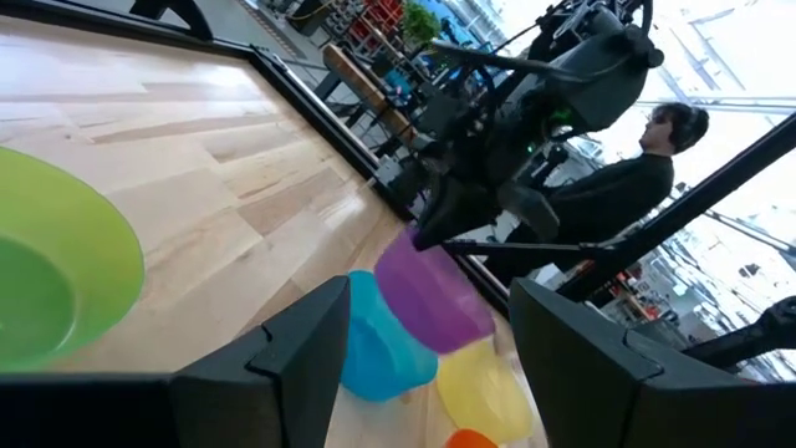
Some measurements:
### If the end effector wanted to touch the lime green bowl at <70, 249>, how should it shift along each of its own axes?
Left: 0.194 m, down: 0.031 m, forward: 0.106 m.

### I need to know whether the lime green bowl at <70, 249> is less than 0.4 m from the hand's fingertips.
Yes.

